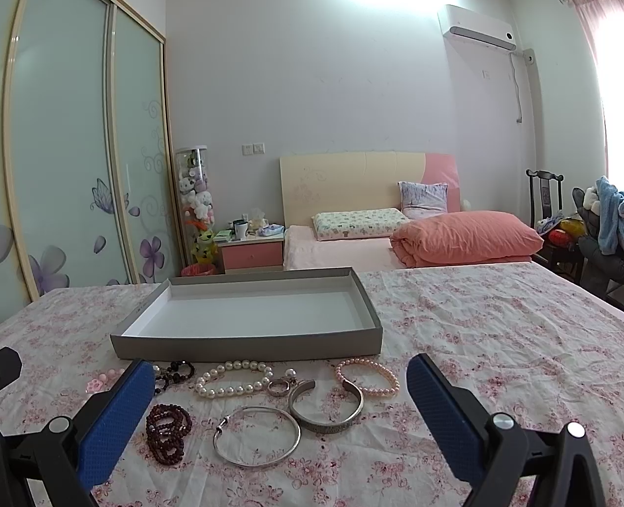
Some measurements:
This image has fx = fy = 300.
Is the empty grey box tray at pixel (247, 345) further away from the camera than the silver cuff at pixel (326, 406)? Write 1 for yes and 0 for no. 1
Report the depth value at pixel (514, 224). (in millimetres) 1244 mm
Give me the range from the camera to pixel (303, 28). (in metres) 2.018 m
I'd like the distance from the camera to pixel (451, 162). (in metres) 2.321 m
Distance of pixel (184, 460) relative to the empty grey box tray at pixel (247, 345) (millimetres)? 144 mm
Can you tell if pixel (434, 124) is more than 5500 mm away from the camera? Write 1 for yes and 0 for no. 0
